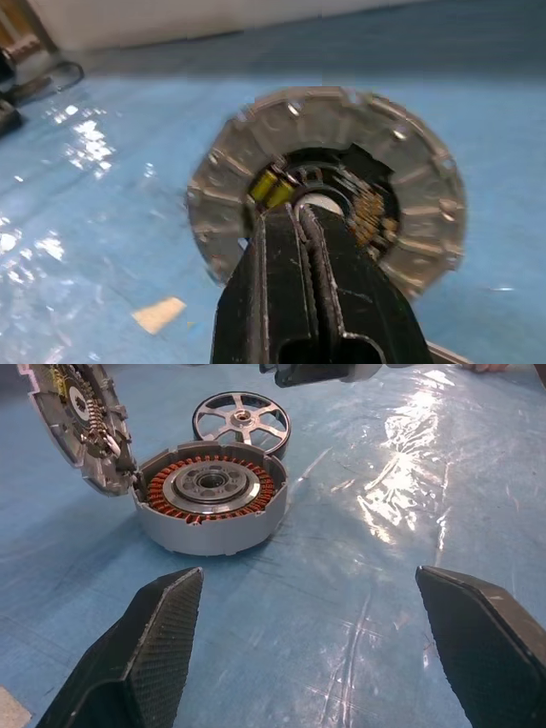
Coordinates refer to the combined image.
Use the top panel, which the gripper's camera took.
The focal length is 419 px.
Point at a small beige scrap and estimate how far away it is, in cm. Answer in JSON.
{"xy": [159, 315], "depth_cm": 25.0}
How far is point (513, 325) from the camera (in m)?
0.17
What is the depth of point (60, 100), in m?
0.78
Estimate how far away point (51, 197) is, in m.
0.44
